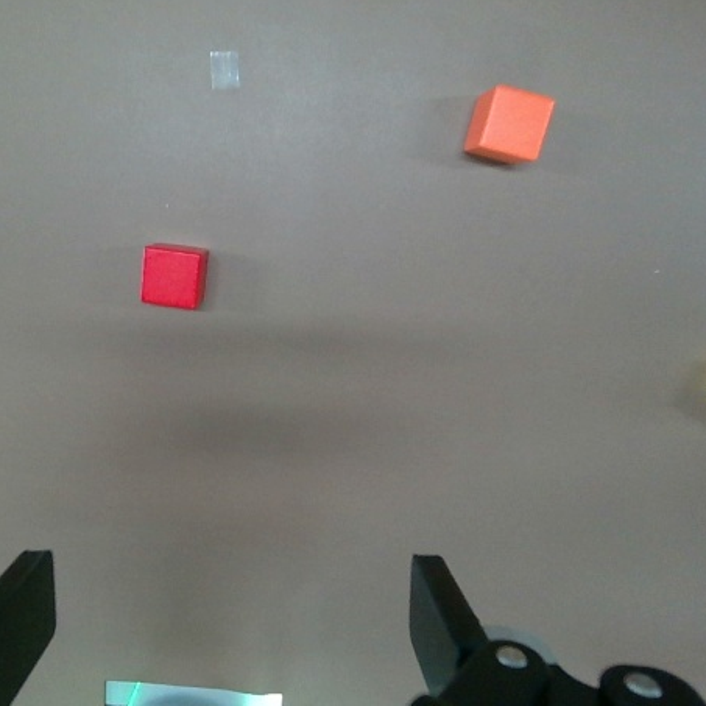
1. If a robot used the red block at 172,284's position as its estimate of where the orange cube at 508,125 is, which way would that estimate be off in the image, right or left?
left
2. If the image were mirrored left-to-right, which side would the red block at 172,284 be on relative to the orange cube at 508,125, right or left?
right
